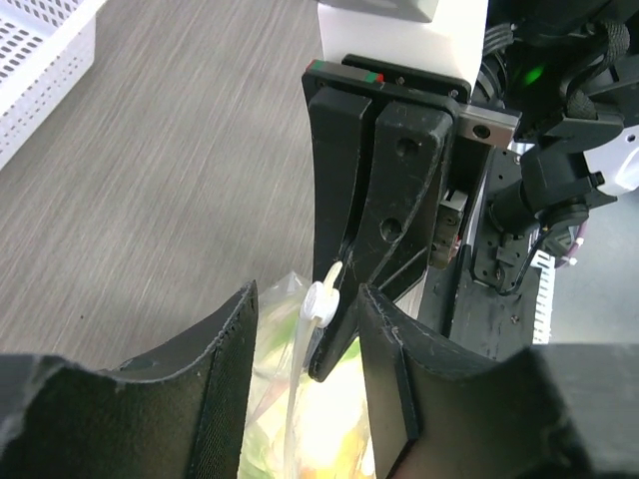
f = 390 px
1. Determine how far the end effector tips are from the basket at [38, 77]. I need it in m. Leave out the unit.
0.323
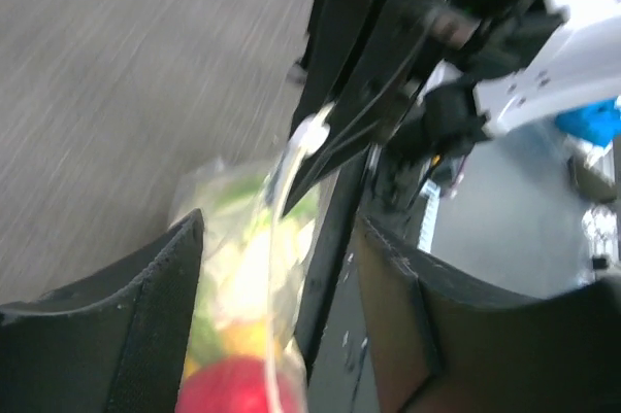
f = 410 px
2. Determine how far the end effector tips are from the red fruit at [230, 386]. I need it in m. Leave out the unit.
0.129
